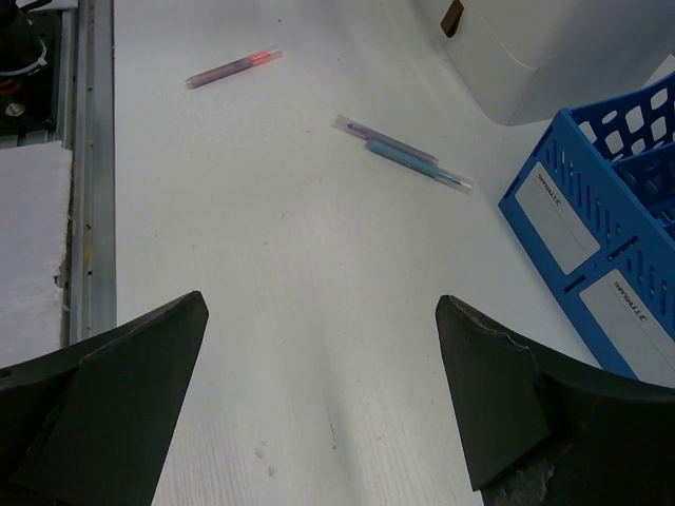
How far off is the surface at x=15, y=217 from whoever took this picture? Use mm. approximately 384 millimetres
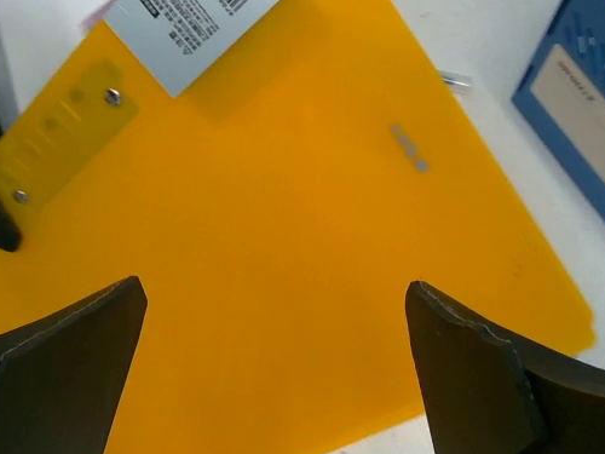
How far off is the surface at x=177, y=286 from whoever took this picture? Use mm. approximately 253 millimetres
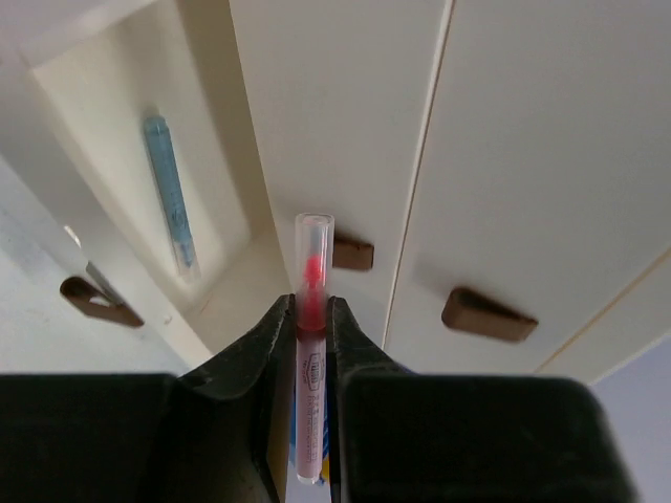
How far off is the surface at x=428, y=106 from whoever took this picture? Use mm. approximately 122 millimetres
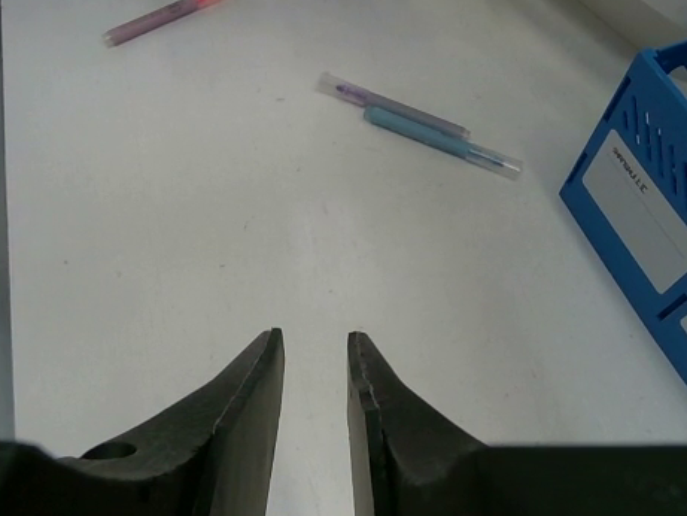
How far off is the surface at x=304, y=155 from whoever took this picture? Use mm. approximately 419 millimetres
